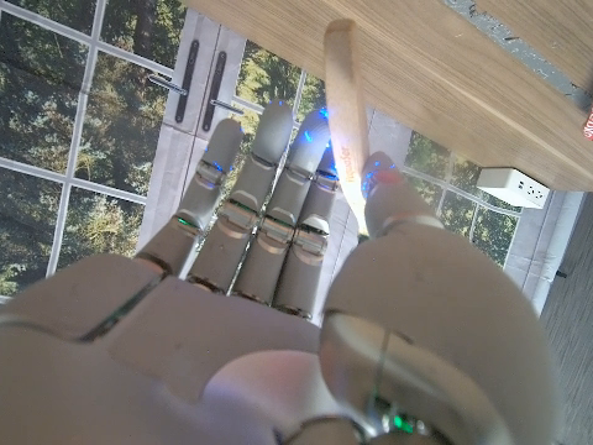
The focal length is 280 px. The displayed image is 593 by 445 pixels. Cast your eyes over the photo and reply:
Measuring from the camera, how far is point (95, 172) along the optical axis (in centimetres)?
42.6

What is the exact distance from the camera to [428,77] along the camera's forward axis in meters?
0.431

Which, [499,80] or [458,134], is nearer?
[499,80]

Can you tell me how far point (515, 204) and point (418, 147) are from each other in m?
0.317

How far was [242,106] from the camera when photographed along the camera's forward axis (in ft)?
1.608

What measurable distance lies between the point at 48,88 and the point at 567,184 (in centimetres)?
98.8

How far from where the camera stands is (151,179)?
0.453m

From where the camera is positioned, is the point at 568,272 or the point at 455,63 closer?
the point at 455,63

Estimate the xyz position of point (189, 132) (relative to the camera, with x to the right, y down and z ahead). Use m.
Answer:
(-0.184, -0.141, 0.464)

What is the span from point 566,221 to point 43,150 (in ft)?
3.601

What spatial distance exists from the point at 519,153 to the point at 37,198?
85.6cm

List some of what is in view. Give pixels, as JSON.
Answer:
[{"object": "wooden handle", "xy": [345, 118]}]

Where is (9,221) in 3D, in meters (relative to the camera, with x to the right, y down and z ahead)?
(-0.447, -0.001, 0.395)

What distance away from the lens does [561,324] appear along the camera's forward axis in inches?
57.02

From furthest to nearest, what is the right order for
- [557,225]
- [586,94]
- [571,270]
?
[571,270], [557,225], [586,94]

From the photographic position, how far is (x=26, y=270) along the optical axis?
409 millimetres

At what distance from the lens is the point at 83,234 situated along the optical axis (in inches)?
16.93

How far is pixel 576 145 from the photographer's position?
486mm
